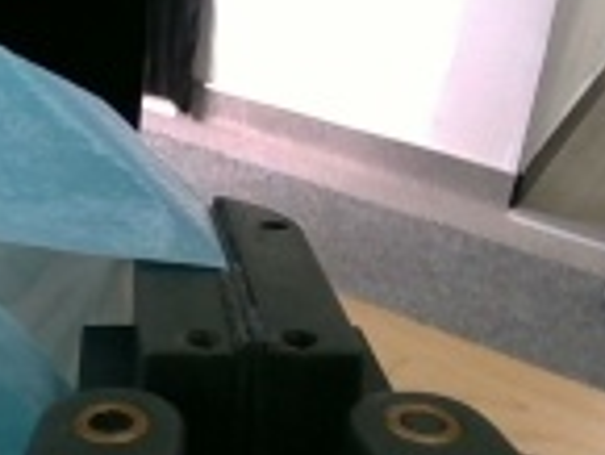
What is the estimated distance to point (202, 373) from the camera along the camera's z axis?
0.078 m

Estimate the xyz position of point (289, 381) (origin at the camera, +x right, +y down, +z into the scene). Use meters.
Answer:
(-0.001, 0.013, 0.079)

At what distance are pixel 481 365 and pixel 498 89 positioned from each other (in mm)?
1374

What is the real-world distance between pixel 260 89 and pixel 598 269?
2.481 feet

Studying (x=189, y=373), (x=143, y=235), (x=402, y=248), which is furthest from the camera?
(x=402, y=248)

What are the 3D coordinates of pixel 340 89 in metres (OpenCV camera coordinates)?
(0.068, -0.281, 1.898)

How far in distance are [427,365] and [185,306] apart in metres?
0.378

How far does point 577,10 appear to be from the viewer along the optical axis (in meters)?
1.820

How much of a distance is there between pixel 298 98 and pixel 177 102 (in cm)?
29.4

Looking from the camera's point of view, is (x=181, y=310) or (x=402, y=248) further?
(x=402, y=248)

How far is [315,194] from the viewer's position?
1.852 m

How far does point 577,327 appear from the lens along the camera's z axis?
1551 millimetres

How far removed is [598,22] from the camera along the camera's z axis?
2014 millimetres

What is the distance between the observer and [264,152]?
1.971 meters

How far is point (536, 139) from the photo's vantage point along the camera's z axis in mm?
1844

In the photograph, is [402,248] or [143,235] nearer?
[143,235]

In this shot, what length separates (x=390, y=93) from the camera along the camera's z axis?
1.855 meters

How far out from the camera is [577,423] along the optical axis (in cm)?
43.1

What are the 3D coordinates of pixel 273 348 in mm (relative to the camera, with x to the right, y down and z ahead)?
(-3, 10, 78)

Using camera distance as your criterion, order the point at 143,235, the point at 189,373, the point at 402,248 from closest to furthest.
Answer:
1. the point at 189,373
2. the point at 143,235
3. the point at 402,248

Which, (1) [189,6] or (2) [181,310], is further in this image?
(1) [189,6]

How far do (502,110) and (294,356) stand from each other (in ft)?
5.763

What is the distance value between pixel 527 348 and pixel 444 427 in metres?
1.461
